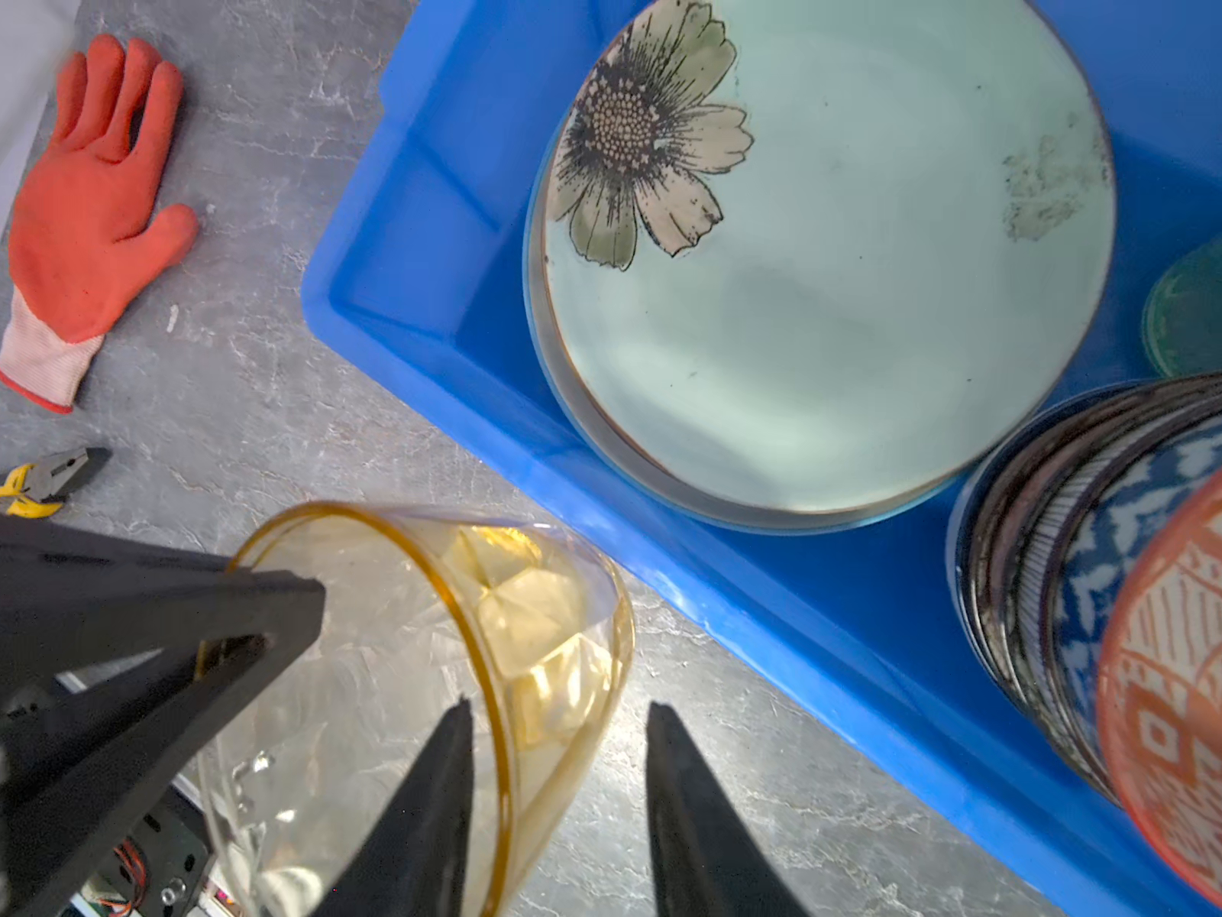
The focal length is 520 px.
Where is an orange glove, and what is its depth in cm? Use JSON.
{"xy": [89, 250], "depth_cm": 32.0}
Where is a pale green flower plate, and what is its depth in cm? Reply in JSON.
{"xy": [822, 227], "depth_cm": 20.2}
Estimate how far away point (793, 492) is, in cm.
19.3
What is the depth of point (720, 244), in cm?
20.8
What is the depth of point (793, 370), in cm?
20.2
